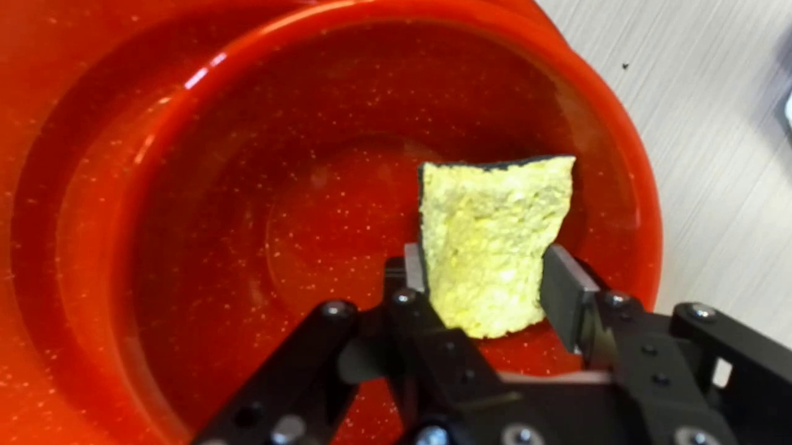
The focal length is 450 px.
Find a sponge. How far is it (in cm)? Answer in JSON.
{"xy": [495, 234], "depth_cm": 15.6}
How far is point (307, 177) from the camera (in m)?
0.177
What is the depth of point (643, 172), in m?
0.152
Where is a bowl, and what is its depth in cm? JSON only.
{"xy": [322, 210], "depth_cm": 18.1}
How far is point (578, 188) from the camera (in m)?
0.168
